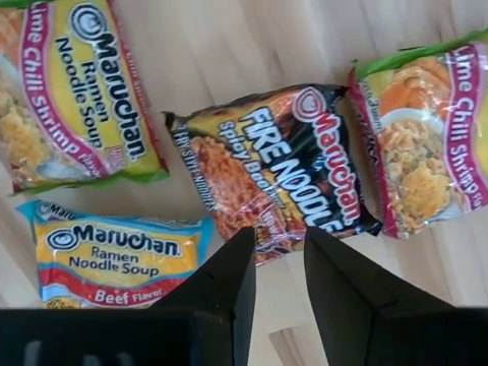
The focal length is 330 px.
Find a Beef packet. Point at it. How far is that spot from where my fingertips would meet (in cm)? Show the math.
Where the fingertips would meet: pixel (283, 242), depth ≈ 10.9 cm
Beef packet: pixel (262, 143), depth ≈ 20.3 cm
Ahead = object depth - fingertip depth = 20.3 - 10.9 = 9.4 cm
Right of the fingertips ≈ -0.4 cm
Down from the fingertips ≈ -4.4 cm
Total distance = √(ahead² + right² + down²) = √(9.4² + (-0.4)² + (-4.4)²) = 10.4 cm
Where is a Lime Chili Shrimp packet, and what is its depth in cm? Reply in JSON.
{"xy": [439, 93], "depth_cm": 19.6}
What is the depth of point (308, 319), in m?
0.302
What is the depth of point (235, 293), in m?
0.063
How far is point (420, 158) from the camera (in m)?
0.208
